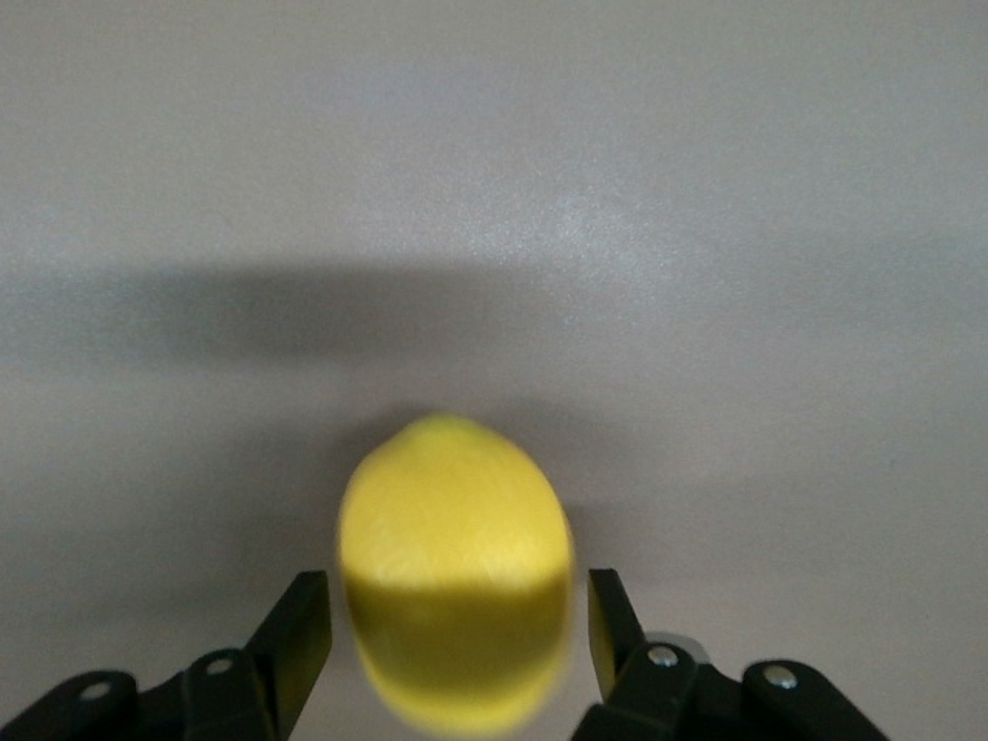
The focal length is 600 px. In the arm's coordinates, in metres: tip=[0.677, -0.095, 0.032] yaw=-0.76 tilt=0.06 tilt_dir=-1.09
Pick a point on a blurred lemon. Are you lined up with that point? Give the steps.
Blurred lemon: pixel (454, 565)
Going straight down, the gripper lands at: (458, 590)
Offset right in the image: about -0.001 m
Offset up in the image: about 0.020 m
Image right, in the arm's axes = (cos(yaw), sin(yaw)) = (cos(-0.76), sin(-0.76)) = (0.725, -0.689)
Image up, in the arm's axes = (-sin(yaw), cos(yaw)) = (0.689, 0.725)
Move = offset right * image right + offset up * image up = -0.001 * (0.725, -0.689) + 0.020 * (0.689, 0.725) = (0.013, 0.015) m
Target = tip + move = (0.677, -0.095) + (0.013, 0.015) = (0.690, -0.080) m
Length of the move = sqrt(0.013^2 + 0.015^2) = 0.01985 m
Lined up (within 0.02 m)? 0.01985 < 0.02, so yes
